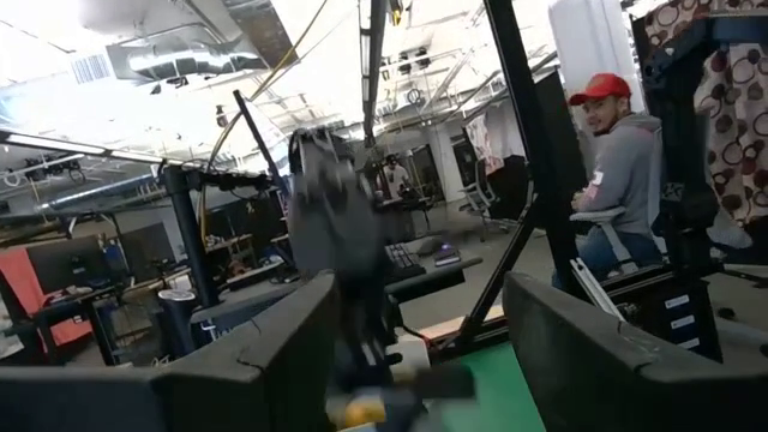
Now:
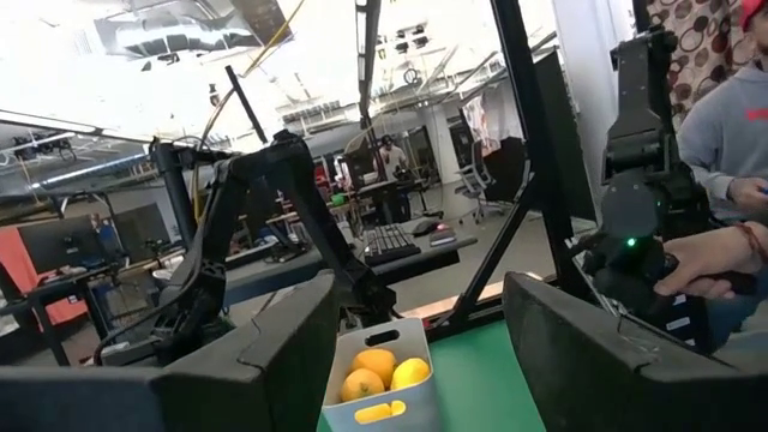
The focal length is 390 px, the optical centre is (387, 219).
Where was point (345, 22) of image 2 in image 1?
[349, 45]
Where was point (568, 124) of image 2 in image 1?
[570, 141]
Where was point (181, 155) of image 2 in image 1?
[189, 177]
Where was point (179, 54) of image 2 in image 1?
[188, 77]
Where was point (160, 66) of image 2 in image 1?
[169, 89]
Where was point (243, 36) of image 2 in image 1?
[250, 59]
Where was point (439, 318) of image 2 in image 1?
[445, 340]
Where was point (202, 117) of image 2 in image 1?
[209, 138]
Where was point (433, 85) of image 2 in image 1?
[437, 105]
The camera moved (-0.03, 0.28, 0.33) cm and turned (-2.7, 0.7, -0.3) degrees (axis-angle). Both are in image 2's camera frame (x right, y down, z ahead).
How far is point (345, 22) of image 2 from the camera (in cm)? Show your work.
Same point in image 1: (349, 45)
Lens distortion: small
Corrected for the turn = (349, 45) rotated by (2.7, -0.7, 0.3) degrees = (344, 22)
Shift in x = 344 − 345 = -1 px, too small to triangulate
Depth ≈ 407.8 cm
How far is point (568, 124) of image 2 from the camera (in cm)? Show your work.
Same point in image 1: (570, 141)
Lens distortion: small
Corrected for the turn = (570, 141) rotated by (2.7, -0.7, 0.3) degrees = (567, 123)
Shift in x = 567 − 568 = -1 px, too small to triangulate
Depth ≈ 349.4 cm
